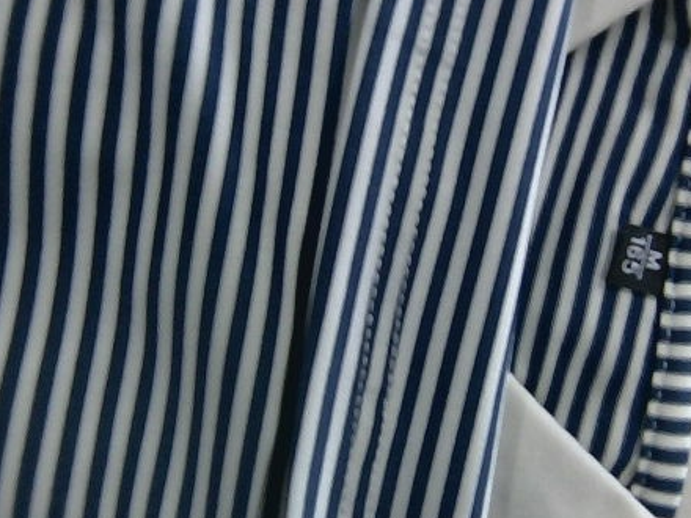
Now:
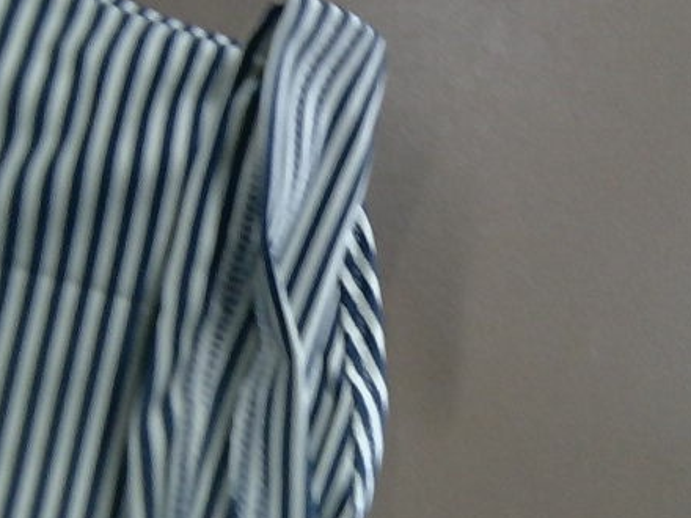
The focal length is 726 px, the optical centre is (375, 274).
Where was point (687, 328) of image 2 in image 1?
out of view
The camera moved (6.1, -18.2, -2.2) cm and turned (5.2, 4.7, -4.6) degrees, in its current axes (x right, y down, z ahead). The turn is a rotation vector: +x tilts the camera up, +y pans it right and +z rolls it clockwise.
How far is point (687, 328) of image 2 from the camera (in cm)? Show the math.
In image 1: out of view, so can't triangulate
Estimated depth ≈ 23.6 cm
